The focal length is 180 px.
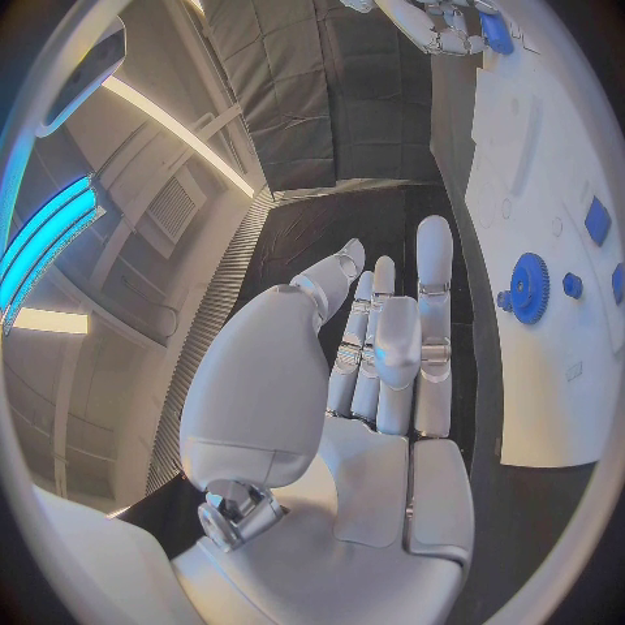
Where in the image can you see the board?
(547,171)

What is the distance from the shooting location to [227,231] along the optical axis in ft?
5.290

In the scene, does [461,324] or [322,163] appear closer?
[461,324]

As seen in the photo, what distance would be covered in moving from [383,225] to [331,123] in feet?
1.947

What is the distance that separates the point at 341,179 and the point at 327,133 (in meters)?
0.324

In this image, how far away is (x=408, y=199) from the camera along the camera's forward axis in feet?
3.092

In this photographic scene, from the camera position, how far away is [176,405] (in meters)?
0.986

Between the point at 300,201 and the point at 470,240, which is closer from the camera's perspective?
the point at 470,240

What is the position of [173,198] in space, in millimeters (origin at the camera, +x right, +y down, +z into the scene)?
(-1368, -887, 1233)

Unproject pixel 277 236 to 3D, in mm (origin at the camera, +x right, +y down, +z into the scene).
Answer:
(-273, -444, 1200)

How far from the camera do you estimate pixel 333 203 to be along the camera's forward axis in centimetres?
113.3

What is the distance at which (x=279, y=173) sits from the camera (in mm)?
1167

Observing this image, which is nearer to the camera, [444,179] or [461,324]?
[444,179]

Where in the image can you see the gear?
[530,288]

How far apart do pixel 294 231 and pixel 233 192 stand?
1.247 metres

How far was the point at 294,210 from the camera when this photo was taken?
1.257 metres

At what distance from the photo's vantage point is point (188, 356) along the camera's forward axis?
1154 mm

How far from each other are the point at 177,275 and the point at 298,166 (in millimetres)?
1310

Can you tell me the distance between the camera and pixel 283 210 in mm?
1314
